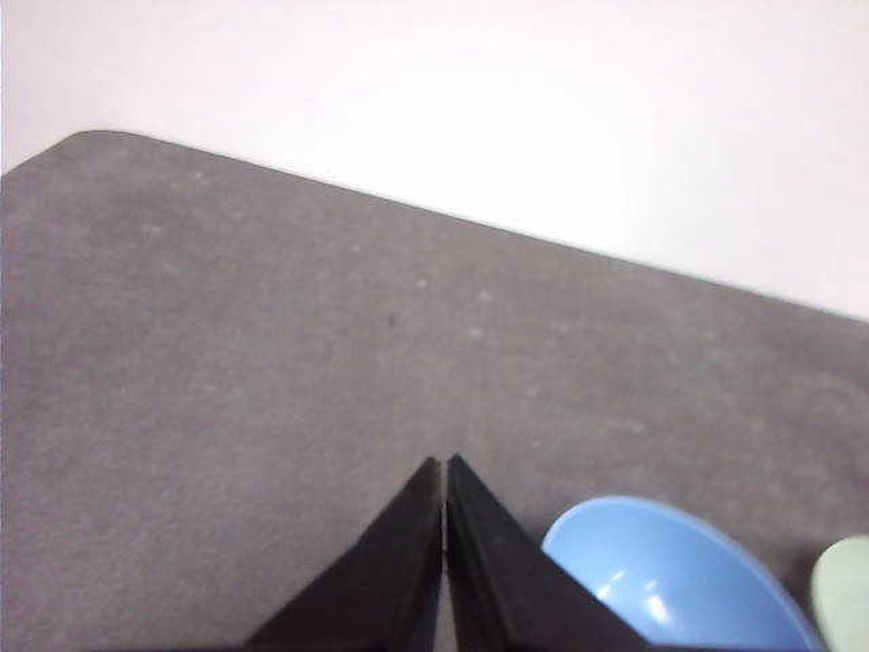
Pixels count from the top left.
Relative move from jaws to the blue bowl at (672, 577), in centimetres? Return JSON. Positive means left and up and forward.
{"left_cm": -12.1, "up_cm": -17.2, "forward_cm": 15.9}
